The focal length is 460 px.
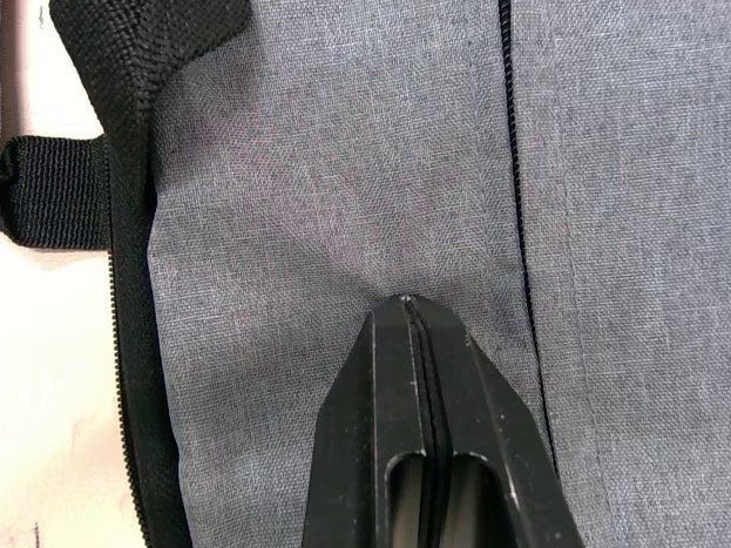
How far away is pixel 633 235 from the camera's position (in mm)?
92

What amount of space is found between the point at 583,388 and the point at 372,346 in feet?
0.16

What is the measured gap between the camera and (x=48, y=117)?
4.42 inches

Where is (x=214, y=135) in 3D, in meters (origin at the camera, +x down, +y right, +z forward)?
(-0.029, -0.032, 0.095)

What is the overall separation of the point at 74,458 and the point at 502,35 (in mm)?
136

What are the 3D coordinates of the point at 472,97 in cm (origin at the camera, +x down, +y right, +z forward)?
(-3.5, 2.1, 9.2)

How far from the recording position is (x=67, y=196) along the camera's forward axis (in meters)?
0.11

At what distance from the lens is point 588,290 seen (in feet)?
0.30

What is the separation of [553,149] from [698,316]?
4.5 cm

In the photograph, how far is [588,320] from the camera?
92 mm

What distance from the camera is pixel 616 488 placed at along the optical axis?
0.09 meters

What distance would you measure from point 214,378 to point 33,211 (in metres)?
0.06

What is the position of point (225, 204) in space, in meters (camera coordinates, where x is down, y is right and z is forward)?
(-0.014, -0.029, 0.095)

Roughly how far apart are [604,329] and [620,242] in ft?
0.06

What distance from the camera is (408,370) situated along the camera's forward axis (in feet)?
0.23

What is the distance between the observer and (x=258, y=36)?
0.09 m

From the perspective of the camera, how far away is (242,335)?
3.73 inches

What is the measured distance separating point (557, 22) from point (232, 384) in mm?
98
